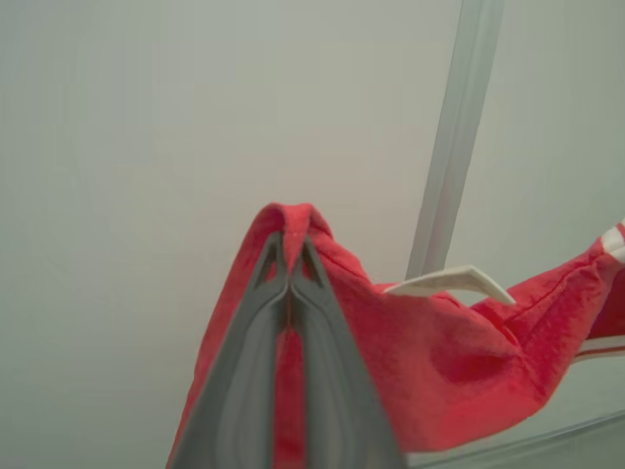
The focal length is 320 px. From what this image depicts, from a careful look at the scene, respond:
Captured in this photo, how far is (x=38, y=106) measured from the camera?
0.849ft

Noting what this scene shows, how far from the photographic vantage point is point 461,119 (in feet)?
1.37

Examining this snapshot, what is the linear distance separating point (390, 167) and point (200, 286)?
277 mm

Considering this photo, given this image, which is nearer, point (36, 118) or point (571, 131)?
point (36, 118)

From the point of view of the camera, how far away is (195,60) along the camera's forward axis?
0.948ft

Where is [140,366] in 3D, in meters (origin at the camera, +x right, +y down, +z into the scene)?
(-0.224, 0.173, 0.395)

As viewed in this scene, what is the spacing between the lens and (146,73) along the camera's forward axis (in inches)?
10.97

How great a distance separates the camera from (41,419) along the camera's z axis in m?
0.37

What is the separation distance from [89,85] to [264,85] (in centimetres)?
16.7

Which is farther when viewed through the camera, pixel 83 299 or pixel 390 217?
pixel 390 217

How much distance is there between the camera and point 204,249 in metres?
0.36

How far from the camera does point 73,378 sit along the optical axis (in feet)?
1.20

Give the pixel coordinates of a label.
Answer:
(453, 281)

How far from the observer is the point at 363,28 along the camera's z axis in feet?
1.10

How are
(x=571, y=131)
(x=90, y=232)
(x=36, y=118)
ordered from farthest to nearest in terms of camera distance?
1. (x=571, y=131)
2. (x=90, y=232)
3. (x=36, y=118)

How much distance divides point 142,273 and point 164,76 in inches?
8.30

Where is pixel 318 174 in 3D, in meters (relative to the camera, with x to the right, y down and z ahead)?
(0.007, -0.070, 0.377)

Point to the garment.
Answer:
(446, 346)

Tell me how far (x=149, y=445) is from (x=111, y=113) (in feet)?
1.52
